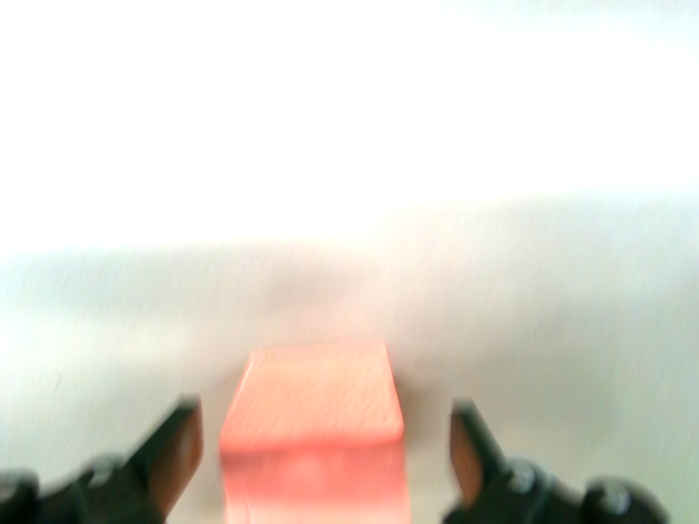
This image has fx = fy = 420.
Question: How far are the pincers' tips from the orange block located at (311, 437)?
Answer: 0.036 m.

